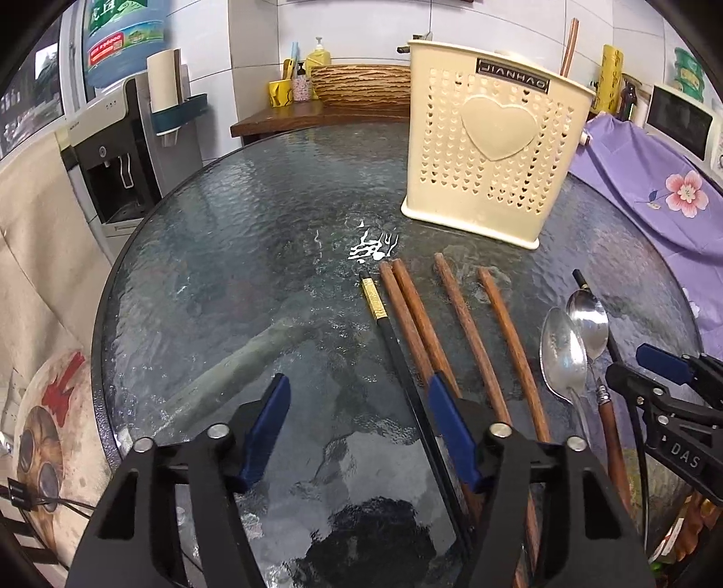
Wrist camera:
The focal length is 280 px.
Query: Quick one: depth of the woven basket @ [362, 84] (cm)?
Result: About 54.6 cm.
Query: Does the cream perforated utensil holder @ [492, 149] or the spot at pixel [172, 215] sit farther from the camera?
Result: The spot at pixel [172, 215].
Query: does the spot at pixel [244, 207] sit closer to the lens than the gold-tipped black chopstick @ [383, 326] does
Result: No.
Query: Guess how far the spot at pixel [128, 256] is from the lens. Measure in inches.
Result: About 8.3 in.
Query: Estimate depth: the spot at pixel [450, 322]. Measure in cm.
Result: About 16.3 cm.
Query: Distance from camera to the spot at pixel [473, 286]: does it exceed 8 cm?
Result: Yes.
